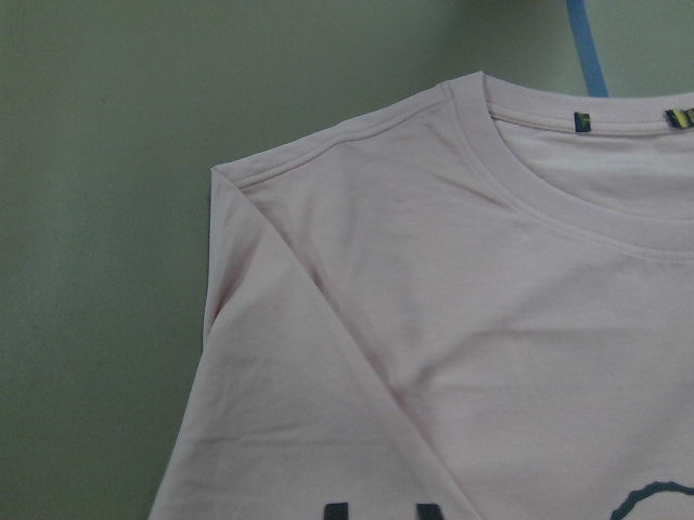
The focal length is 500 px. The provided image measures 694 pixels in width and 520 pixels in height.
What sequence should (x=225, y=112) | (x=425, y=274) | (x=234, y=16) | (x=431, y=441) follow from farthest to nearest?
(x=234, y=16), (x=225, y=112), (x=425, y=274), (x=431, y=441)

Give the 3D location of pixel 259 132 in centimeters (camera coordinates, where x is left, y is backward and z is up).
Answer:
(4.8, -27.8, 7.2)

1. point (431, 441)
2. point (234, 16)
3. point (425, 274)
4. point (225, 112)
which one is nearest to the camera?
point (431, 441)

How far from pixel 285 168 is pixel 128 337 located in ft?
0.376

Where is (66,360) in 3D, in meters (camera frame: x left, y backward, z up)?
(0.133, -0.238, -0.046)

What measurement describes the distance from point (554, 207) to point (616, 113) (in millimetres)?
66

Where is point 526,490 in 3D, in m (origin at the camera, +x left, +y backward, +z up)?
(-0.071, -0.199, -0.090)

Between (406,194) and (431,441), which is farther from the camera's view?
(406,194)

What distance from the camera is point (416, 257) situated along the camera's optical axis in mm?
242

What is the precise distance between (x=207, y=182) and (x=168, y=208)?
0.024 metres

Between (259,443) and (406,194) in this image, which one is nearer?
(259,443)

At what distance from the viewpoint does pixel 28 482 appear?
0.218 metres

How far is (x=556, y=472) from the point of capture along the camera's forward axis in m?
0.201

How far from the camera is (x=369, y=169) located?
10.33 inches

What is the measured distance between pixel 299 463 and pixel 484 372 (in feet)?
0.287

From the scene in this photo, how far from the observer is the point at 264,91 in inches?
11.36

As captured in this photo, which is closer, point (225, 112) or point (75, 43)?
point (225, 112)

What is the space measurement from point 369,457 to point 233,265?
109mm

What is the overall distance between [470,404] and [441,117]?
0.149 meters

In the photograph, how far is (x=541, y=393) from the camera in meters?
0.213

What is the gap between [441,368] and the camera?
0.221 meters

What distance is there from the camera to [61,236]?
0.264 metres

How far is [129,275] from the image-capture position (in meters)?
0.252
